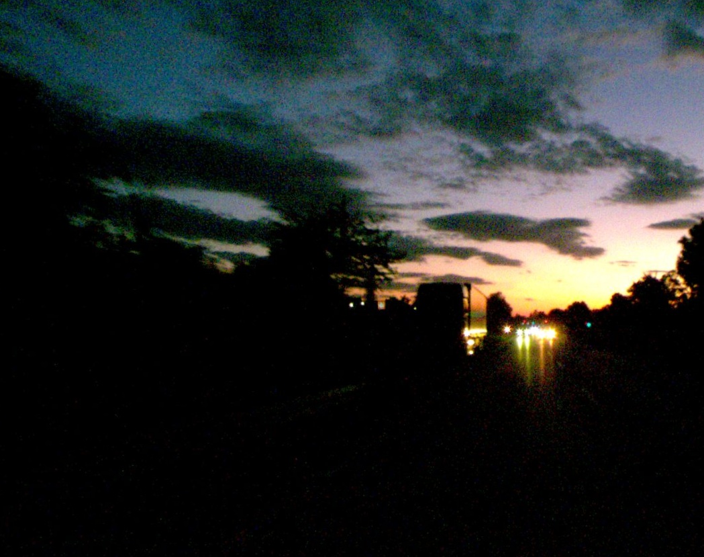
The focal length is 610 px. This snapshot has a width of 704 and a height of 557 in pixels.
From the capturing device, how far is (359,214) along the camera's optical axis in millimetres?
44083

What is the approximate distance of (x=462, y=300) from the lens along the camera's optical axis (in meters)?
29.6

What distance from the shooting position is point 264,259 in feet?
139

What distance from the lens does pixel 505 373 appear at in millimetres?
20645

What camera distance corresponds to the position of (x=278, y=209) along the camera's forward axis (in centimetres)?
4267

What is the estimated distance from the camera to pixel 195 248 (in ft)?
99.6

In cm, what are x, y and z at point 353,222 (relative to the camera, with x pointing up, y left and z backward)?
(385, -20, -4408)

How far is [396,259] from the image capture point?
44069mm

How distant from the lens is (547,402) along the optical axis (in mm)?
12256

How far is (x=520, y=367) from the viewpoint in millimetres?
22744
